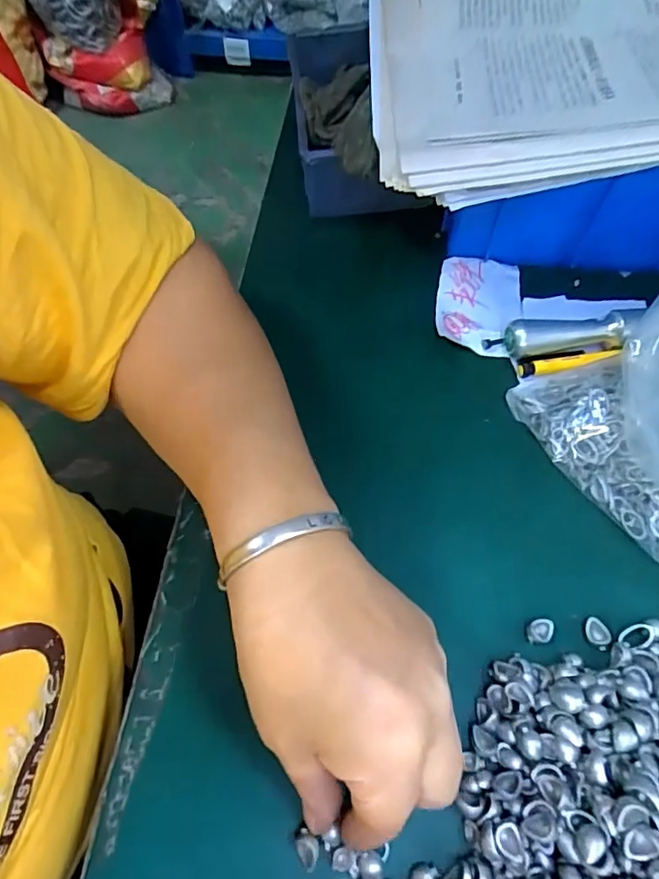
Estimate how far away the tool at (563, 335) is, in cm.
31.1
